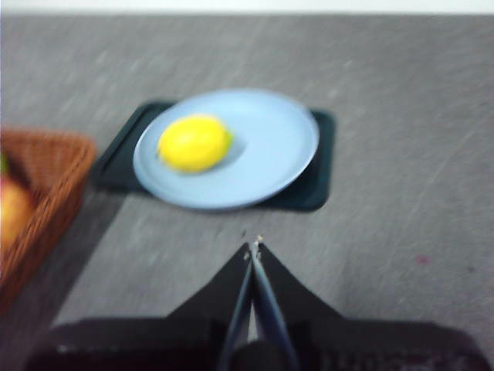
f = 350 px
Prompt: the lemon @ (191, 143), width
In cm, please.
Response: 7.2 cm or so.

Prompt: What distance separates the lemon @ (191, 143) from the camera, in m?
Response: The camera is 0.349 m from the lemon @ (191, 143).

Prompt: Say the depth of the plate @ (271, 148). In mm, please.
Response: Estimated at 402 mm.

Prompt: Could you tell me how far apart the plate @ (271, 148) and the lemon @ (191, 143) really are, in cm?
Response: ~9.8 cm

